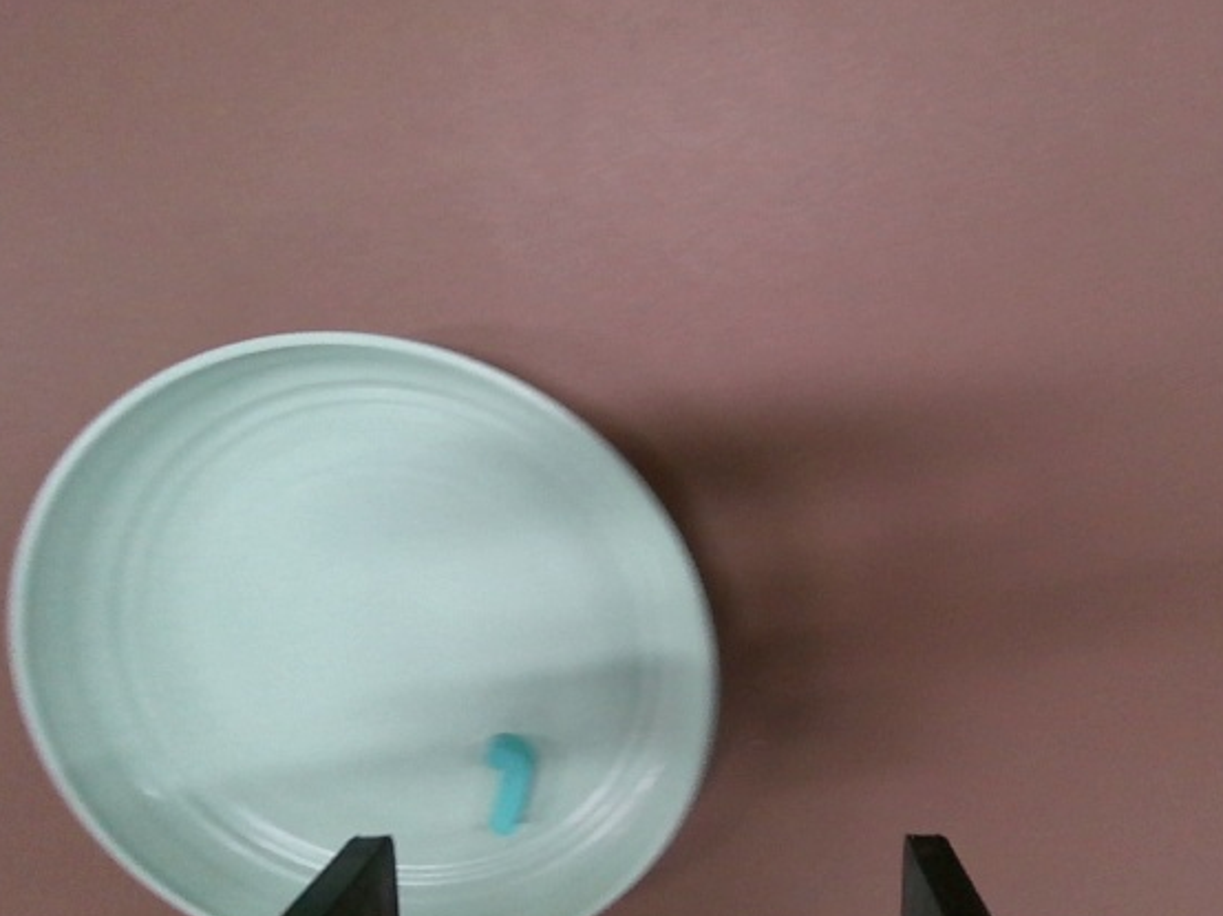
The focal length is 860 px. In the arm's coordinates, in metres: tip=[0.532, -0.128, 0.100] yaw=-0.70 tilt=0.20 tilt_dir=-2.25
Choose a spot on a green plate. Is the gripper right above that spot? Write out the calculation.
Green plate: pixel (259, 522)
Spot straight below the gripper: (669, 655)
Error right in the picture: about -0.120 m
Error up in the picture: about 0.040 m
Picture right, in the arm's axes = (cos(yaw), sin(yaw)) = (cos(-0.70), sin(-0.70)) = (0.765, -0.644)
Picture up, in the arm's axes = (-sin(yaw), cos(yaw)) = (0.644, 0.765)
Move = error right * picture right + error up * picture up = -0.120 * (0.765, -0.644) + 0.040 * (0.644, 0.765) = (-0.066, 0.108) m
New position = tip + move = (0.532, -0.128) + (-0.066, 0.108) = (0.466, -0.020) m
Length of the move = sqrt((-0.066)^2 + 0.108^2) = 0.127 m
Lined up (within 0.02 m)? 0.127 >= 0.02, so no
